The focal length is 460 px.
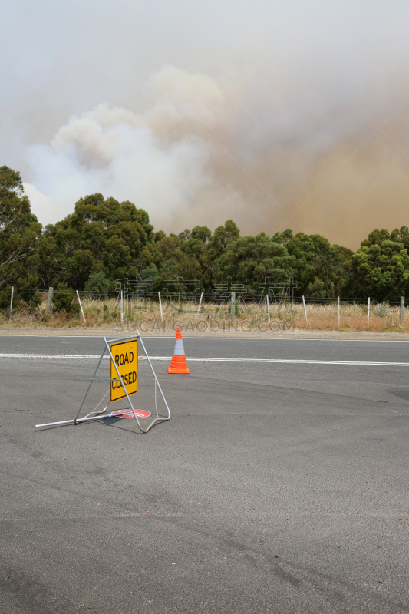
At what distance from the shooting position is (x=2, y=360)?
36.4 ft

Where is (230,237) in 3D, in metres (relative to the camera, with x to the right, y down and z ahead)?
(3.13, -8.32, 54.66)

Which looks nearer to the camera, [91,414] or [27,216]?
[91,414]

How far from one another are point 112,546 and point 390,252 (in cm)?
4565

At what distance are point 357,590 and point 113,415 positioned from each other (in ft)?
14.4

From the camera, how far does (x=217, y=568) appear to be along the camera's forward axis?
2881mm

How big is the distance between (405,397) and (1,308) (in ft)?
64.5

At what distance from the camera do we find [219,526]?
338 centimetres

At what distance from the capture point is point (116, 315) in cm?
2325

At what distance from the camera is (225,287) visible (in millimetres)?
42594

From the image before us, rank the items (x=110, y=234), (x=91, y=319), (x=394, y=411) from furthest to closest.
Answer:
(x=110, y=234), (x=91, y=319), (x=394, y=411)

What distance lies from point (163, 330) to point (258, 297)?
1848cm

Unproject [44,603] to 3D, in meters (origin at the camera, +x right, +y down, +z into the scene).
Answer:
(-0.90, 1.67, 2.57)

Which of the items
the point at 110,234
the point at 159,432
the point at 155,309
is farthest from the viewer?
the point at 110,234

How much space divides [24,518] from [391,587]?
2613mm

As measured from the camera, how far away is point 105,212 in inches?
1588

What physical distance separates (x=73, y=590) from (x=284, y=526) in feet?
5.11

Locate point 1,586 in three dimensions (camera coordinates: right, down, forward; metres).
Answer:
(-1.20, 1.66, 2.71)

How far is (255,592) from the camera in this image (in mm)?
2668

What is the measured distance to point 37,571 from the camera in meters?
2.86

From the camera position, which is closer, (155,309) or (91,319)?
(91,319)

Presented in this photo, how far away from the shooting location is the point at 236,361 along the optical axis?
11.5 meters

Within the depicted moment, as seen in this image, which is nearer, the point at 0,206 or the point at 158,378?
the point at 158,378
